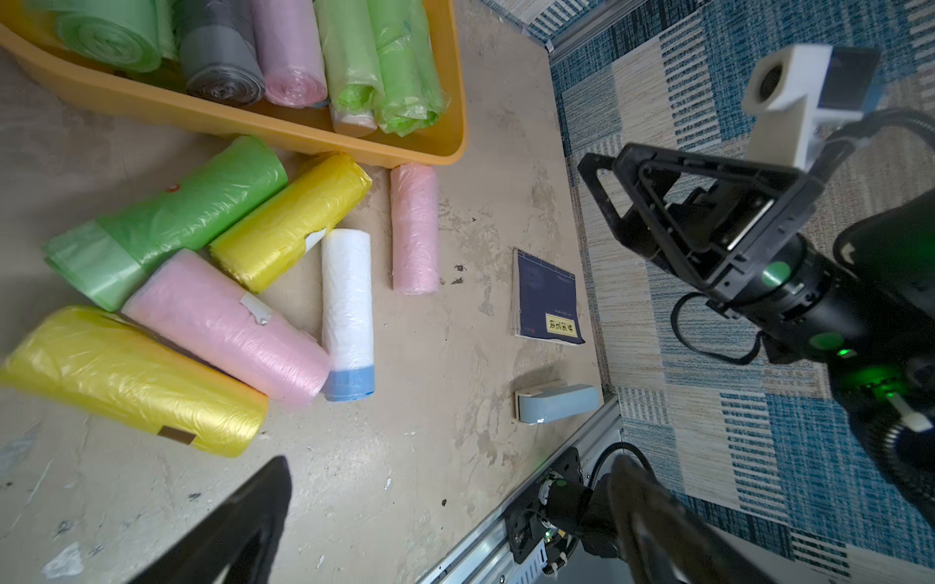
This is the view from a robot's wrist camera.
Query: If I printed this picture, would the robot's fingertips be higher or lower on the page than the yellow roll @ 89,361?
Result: lower
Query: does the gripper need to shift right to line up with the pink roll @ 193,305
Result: no
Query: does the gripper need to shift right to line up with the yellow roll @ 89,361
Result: no
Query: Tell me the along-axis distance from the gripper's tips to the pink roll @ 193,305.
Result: 11.9 cm
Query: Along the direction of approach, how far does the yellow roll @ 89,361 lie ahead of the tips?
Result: 8.1 cm
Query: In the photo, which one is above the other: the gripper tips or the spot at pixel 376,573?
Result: the gripper tips
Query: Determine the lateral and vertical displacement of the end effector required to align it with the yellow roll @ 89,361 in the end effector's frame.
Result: left 20.1 cm and down 3.0 cm
